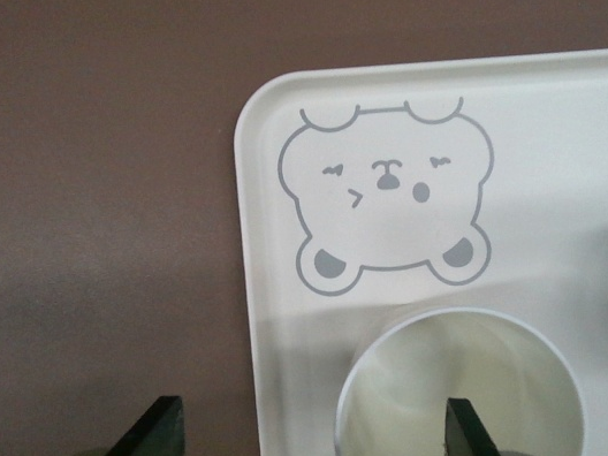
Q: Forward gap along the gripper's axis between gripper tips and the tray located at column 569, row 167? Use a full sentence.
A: The axial distance from the jaws to the tray located at column 569, row 167 is 2.4 in.
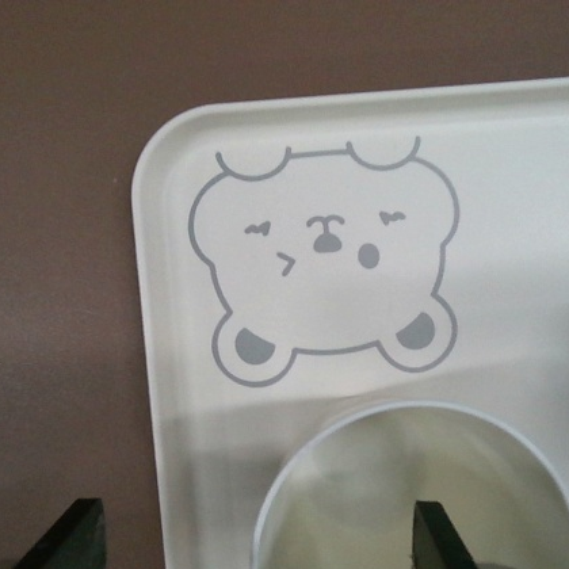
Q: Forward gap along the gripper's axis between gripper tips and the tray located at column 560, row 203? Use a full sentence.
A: The axial distance from the jaws to the tray located at column 560, row 203 is 1.9 in.
